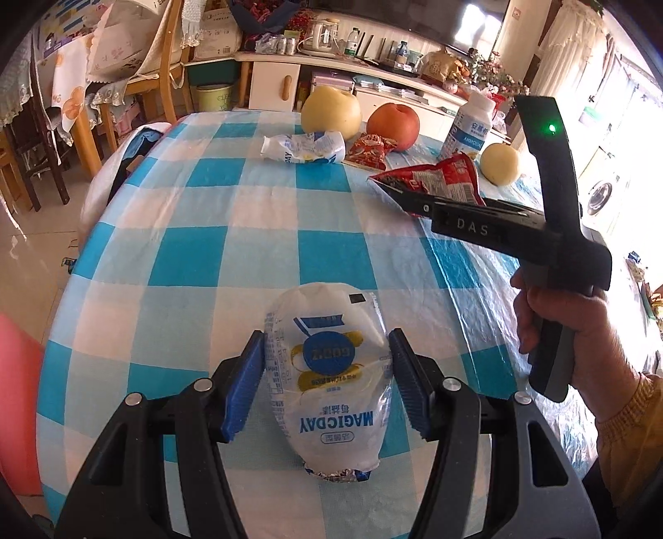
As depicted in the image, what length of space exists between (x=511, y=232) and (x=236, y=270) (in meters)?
0.173

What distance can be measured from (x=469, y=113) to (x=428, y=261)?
0.250 metres

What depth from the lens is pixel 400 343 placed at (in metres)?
0.101

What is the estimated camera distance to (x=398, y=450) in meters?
0.117

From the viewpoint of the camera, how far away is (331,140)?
0.826ft

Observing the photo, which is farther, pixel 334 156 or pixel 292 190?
pixel 334 156

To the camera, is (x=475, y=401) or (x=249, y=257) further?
(x=249, y=257)

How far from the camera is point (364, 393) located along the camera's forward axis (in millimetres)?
95

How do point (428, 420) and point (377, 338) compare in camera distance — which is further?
point (377, 338)

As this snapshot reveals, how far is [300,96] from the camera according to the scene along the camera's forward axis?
45.03 inches

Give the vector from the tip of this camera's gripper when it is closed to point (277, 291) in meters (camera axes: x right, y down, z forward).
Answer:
(-0.033, -0.021, 0.036)

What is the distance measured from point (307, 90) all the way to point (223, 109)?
1.619 feet

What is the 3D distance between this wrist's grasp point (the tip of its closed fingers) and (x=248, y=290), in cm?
6.5

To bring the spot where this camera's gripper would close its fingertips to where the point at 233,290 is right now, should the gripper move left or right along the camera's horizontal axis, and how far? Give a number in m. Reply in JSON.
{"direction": "left", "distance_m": 0.062}

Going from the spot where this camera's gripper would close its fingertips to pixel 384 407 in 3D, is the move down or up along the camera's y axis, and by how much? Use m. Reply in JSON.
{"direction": "down", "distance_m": 0.023}

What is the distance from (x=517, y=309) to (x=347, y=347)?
139mm

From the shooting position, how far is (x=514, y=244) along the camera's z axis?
109 mm

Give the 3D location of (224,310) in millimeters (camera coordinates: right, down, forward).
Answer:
(-65, 25, 150)

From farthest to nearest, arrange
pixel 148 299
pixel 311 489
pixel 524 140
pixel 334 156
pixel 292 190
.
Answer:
pixel 524 140 > pixel 334 156 > pixel 292 190 > pixel 148 299 > pixel 311 489

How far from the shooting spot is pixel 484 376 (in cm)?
15.3

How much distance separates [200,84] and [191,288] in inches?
59.33

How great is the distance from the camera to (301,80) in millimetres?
1078

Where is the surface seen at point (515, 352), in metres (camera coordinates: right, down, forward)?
(0.164, 0.071, 0.169)

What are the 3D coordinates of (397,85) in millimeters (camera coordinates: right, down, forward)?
(402, -1078, 1148)

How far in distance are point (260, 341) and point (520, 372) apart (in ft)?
0.683

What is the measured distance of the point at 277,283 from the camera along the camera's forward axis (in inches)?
6.69

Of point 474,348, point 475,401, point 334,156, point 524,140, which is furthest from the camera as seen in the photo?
point 524,140
